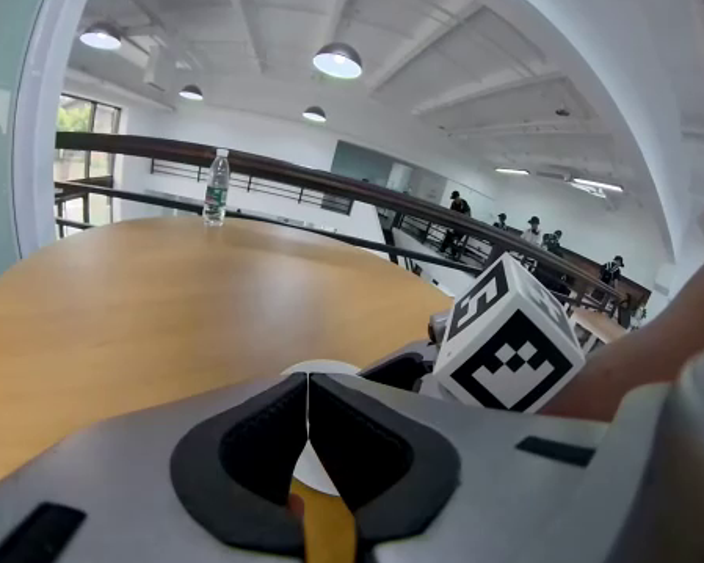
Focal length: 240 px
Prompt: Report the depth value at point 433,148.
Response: It's roughly 619.1 cm from the lens.

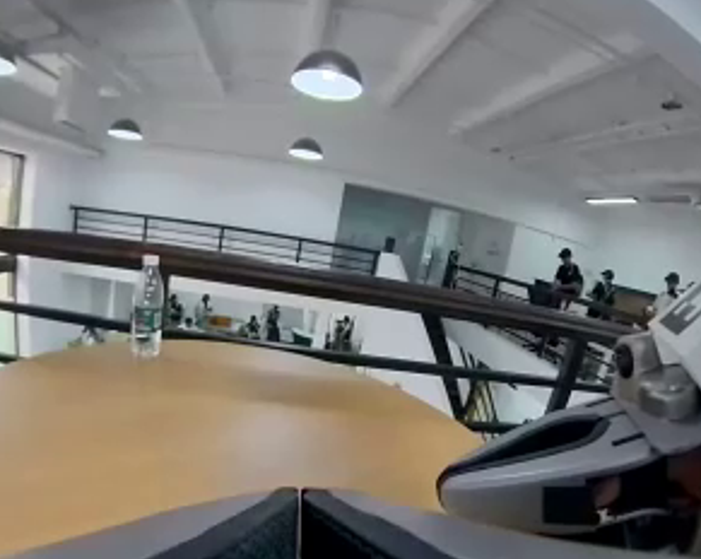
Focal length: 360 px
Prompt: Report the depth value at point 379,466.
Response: It's roughly 51.5 cm from the lens.

